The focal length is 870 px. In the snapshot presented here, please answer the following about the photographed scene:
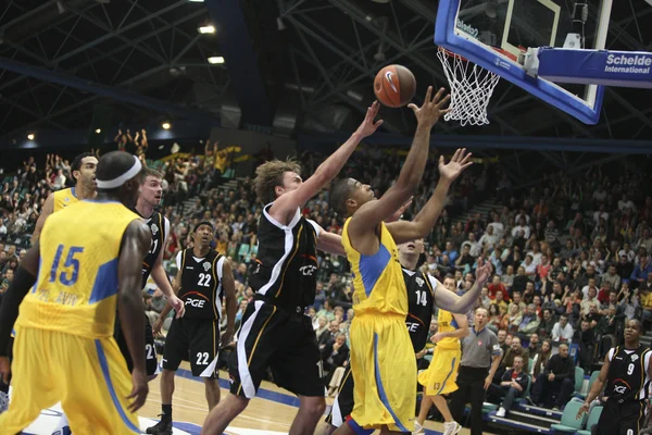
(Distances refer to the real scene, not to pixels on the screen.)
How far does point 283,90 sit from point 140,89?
6.50m

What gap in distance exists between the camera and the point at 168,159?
3331cm

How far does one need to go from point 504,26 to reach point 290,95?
64.0ft

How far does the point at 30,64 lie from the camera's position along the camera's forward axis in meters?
31.1

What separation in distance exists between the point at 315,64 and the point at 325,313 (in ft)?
39.1

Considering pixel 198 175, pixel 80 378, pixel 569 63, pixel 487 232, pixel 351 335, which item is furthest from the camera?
pixel 198 175

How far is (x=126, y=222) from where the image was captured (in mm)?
4461

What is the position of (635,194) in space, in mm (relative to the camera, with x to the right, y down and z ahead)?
(7716, -583, 21781)

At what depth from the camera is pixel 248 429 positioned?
968 centimetres

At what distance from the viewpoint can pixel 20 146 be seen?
121 feet

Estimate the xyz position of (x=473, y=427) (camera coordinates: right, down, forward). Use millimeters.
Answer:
(1811, 2586, 10734)

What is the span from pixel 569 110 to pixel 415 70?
52.3 ft

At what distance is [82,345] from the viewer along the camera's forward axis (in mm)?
4320

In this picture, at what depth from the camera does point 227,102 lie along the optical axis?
98.1 ft

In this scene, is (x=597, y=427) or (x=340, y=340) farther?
(x=340, y=340)

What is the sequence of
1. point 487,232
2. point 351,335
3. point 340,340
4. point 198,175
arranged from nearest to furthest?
point 351,335, point 340,340, point 487,232, point 198,175

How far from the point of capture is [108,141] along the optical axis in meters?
35.3

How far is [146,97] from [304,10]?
9.46 meters

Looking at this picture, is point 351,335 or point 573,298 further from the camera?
point 573,298

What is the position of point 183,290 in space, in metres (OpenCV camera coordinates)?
(-1.46, 0.75, 8.92)

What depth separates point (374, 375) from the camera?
564 cm

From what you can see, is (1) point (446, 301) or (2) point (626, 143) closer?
(1) point (446, 301)

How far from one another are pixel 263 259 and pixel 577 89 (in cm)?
595
